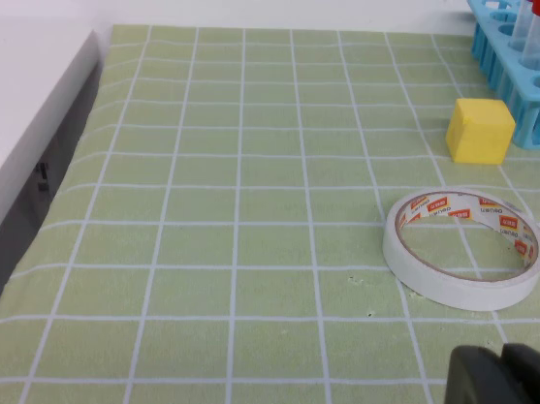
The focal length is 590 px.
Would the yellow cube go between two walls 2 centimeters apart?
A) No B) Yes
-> A) No
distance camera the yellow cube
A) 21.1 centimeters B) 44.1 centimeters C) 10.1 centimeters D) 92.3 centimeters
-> B) 44.1 centimeters
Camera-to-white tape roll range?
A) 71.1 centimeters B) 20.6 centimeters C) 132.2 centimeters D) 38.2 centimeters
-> D) 38.2 centimeters
